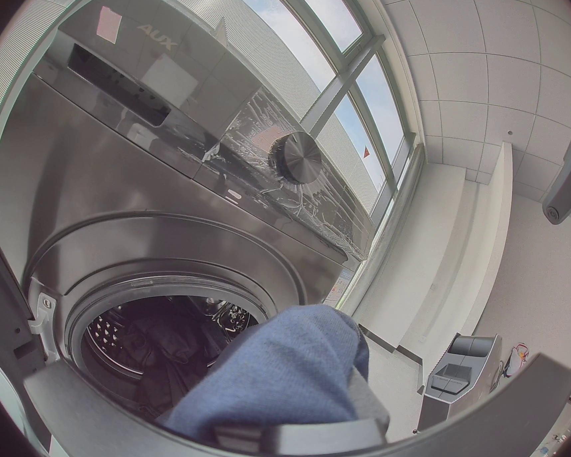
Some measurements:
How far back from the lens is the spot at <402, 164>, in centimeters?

Around 193.5 cm

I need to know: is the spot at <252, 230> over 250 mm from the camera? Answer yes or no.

No

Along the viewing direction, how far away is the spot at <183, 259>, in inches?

Around 6.4 in

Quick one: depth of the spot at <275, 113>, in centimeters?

Around 16.0 cm

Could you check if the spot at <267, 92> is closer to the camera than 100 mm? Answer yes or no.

No

